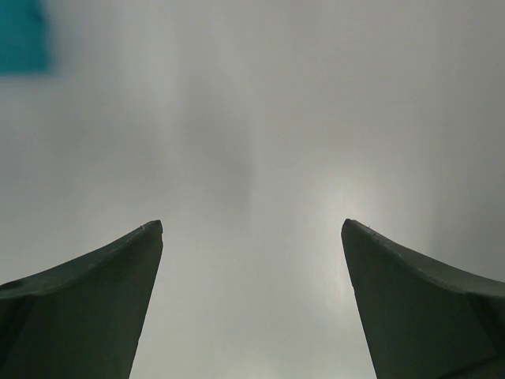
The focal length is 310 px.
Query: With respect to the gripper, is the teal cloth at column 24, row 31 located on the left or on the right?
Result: Left, as far as I can tell.
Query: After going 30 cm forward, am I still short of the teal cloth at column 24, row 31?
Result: no
